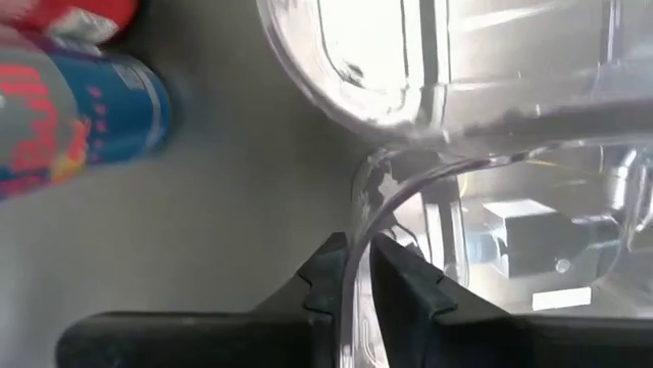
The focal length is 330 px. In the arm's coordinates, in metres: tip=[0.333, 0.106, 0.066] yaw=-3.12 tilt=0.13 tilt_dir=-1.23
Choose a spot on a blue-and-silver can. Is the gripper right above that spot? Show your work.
Blue-and-silver can: at (70, 112)
Going straight down, the gripper lands at: (353, 190)
Offset right in the image ≈ -0.090 m
Offset up in the image ≈ 0.041 m
Image right, in the arm's axes = (cos(yaw), sin(yaw)) = (cos(-3.12), sin(-3.12)) = (-1.000, -0.022)
Image up, in the arm's axes = (-sin(yaw), cos(yaw)) = (0.022, -1.000)
Move = offset right · image right + offset up · image up = -0.090 · (-1.000, -0.022) + 0.041 · (0.022, -1.000) = (0.091, -0.039) m
New position = tip + move = (0.333, 0.106) + (0.091, -0.039) = (0.424, 0.067) m
Distance to move = √(0.091² + (-0.039)²) = 0.099 m
Lined up (within 0.02 m)? 0.099 ≥ 0.02, so no
